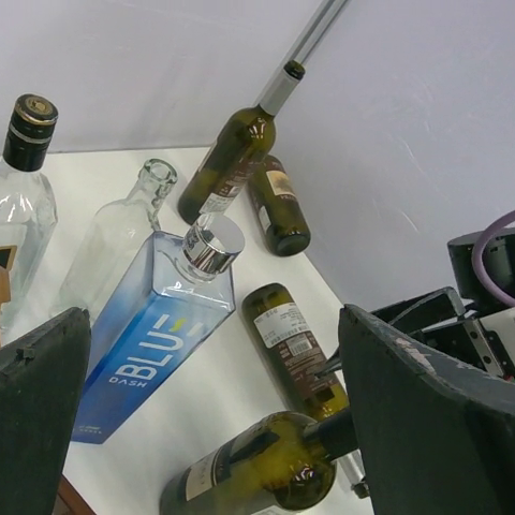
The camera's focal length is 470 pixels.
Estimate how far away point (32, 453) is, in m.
0.10
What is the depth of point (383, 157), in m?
0.80
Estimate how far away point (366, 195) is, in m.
0.83
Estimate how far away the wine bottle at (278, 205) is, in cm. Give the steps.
Real size ≈ 7.5 cm
Endpoints: (257, 214), (297, 198)
Size in the image = sqrt((297 - 257)^2 + (214 - 198)^2) = 43 px
Depth = focal length * real size / size in the image = 470 * 7.5 / 43 = 82.0 cm
